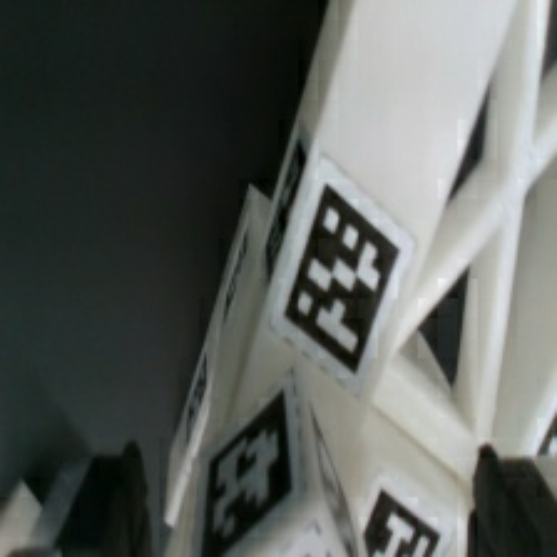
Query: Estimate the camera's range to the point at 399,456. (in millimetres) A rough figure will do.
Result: 110 millimetres
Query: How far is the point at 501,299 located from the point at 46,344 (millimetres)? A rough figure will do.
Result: 198 millimetres
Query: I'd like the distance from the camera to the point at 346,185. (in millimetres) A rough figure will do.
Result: 90 millimetres
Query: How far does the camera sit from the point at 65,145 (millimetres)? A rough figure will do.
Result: 177 millimetres
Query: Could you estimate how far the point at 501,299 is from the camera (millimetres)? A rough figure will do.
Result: 111 millimetres
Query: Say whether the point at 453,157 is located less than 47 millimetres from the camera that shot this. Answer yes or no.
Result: no
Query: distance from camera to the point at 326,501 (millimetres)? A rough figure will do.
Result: 71 millimetres
